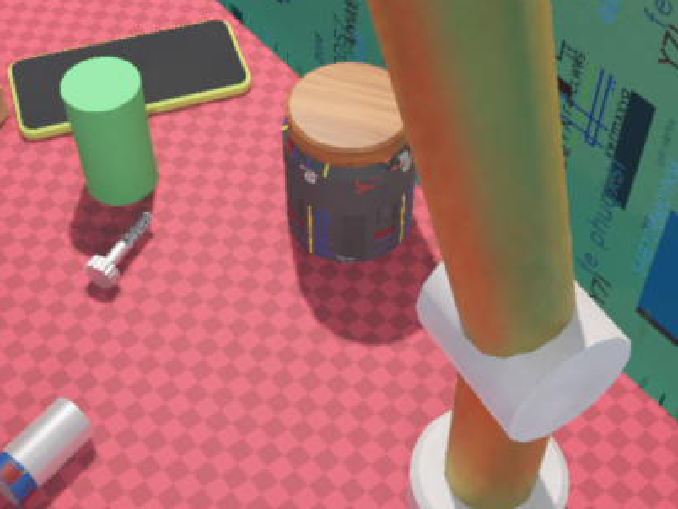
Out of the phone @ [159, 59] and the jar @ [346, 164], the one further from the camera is the phone.
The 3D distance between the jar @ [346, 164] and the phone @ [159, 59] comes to 22.6 cm.
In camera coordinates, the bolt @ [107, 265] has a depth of 61.6 cm.
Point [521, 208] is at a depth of 31.2 cm.
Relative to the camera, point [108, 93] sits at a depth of 61.2 cm.
